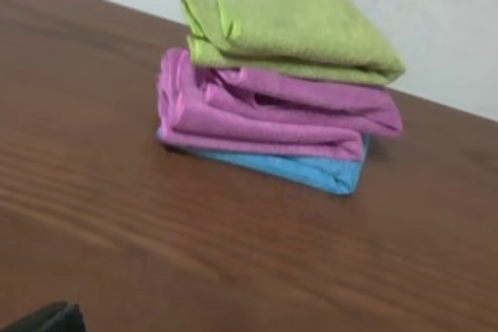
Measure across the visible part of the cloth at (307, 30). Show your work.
Physical size ≈ 15.3 cm
Opposite edges: (186, 16), (386, 40)
Size in the image = √((386 − 186)² + (40 − 16)²) = 201 px
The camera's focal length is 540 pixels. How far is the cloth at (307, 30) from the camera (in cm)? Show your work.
Distance = focal length × physical size ÷ size in the image = 540 × 15.3 ÷ 201 = 41.1 cm
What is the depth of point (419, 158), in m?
0.503
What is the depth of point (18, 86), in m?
0.412
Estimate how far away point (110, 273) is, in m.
0.291
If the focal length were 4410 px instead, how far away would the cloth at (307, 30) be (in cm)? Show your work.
Distance = focal length × physical size ÷ size in the image = 4410 × 15.3 ÷ 201 = 335.7 cm
